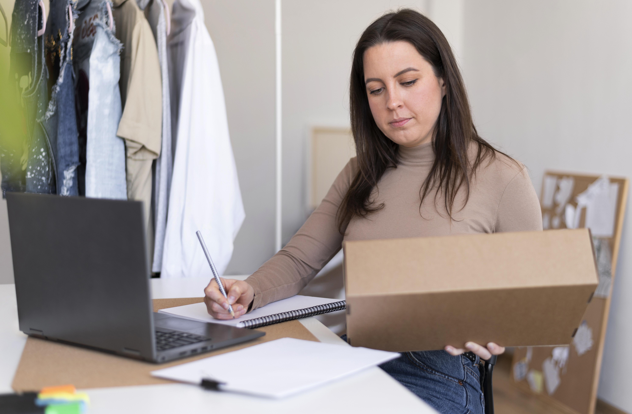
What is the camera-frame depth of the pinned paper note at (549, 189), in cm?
257.4
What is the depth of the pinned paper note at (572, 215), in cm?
239.5
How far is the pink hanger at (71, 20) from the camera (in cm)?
147.0
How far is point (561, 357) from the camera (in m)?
2.318
